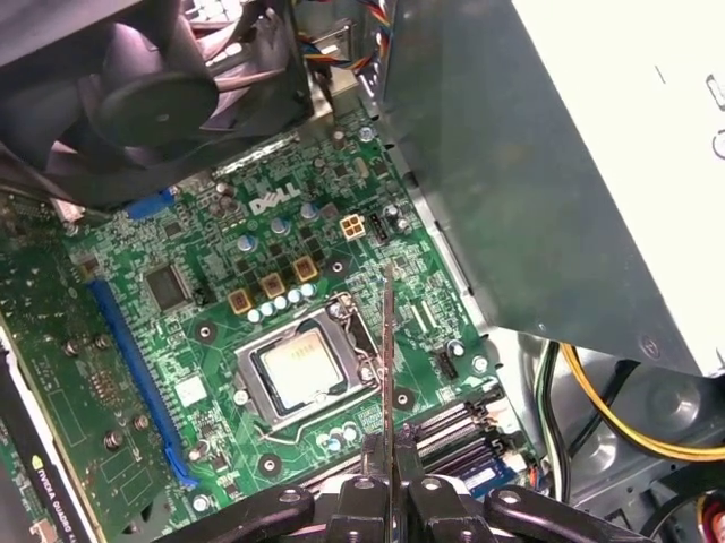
The spot at pixel (144,143) vs the processor socket at pixel (297,375), which is nearer the lens?
A) the spot at pixel (144,143) B) the processor socket at pixel (297,375)
=> A) the spot at pixel (144,143)
How far is the spot at pixel (179,104) from where the picture was taken?
A) 5.3 inches B) 7.9 inches
=> A) 5.3 inches
Report the depth value at the spot at pixel (627,23).
A) 3.6 inches B) 1.8 inches C) 0.9 inches
=> A) 3.6 inches
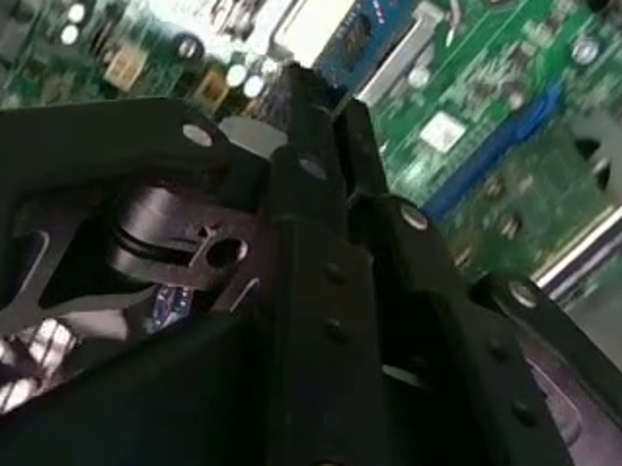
The spot at pixel (112,283) vs the spot at pixel (180,8), which is nearer the lens?
A) the spot at pixel (180,8) B) the spot at pixel (112,283)
=> B) the spot at pixel (112,283)
How far is the green motherboard at pixel (525,32) from where the picture was taken?
A) 19.7 inches B) 10.4 inches
=> B) 10.4 inches
Report the depth value at the spot at pixel (552,246).
A) 9.2 inches B) 6.0 inches
=> A) 9.2 inches
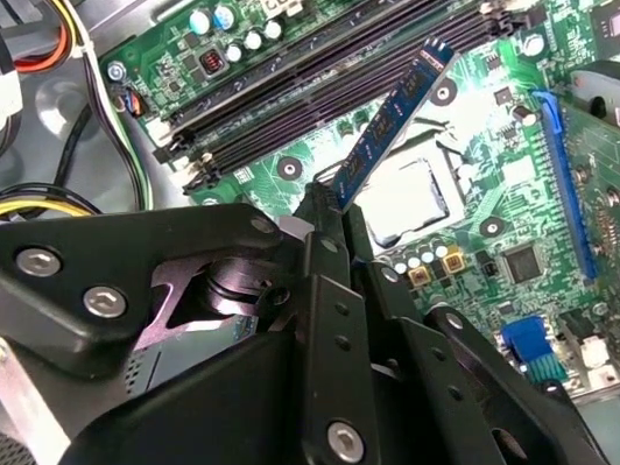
The green motherboard at pixel (506,191) vs the spot at pixel (275,414), which is nearer the lens?
A) the spot at pixel (275,414) B) the green motherboard at pixel (506,191)
=> A) the spot at pixel (275,414)
How far is the CPU socket at pixel (415,196) from where the picture was taken?
A) 8.7 inches B) 1.9 inches C) 4.1 inches
=> A) 8.7 inches
Report the depth value at the spot at pixel (70,16).
A) 3.1 inches B) 6.7 inches
=> B) 6.7 inches
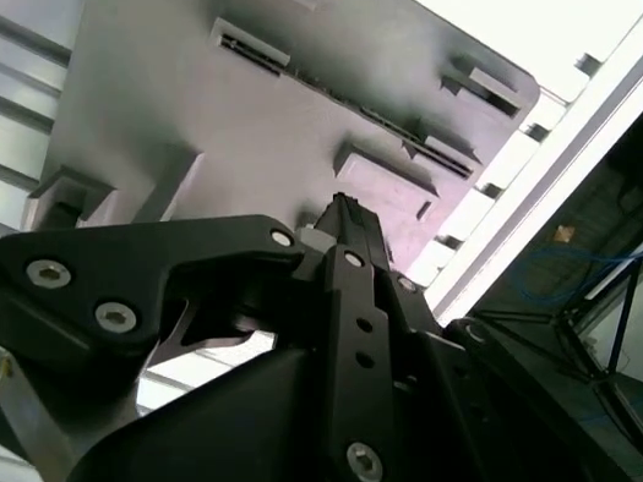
The grey holder at pixel (205,100) vs the spot at pixel (605,241), which is nearer the lens?
A) the grey holder at pixel (205,100) B) the spot at pixel (605,241)
=> A) the grey holder at pixel (205,100)
How far is the spot at pixel (118,291) from where the picture was taken?
A) 5.8 inches B) 3.1 inches C) 10.7 inches D) 19.9 inches
=> B) 3.1 inches
Report the depth value at the spot at pixel (408,198).
A) 20.5 inches B) 10.6 inches
=> B) 10.6 inches
